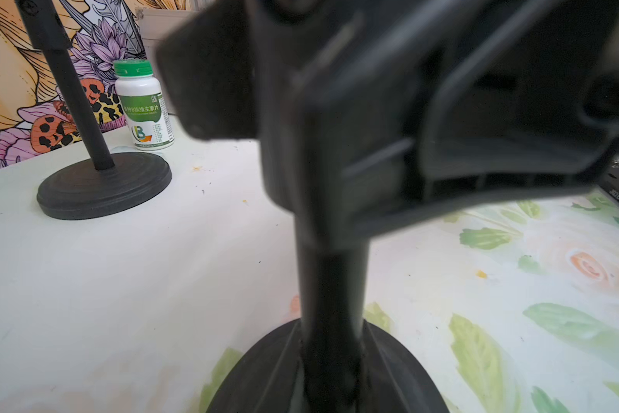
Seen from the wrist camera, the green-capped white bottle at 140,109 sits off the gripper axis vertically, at 0.8 in up.
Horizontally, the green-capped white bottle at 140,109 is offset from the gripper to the left.
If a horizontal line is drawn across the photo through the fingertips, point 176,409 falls below it.
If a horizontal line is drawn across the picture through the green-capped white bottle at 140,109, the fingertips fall below it.
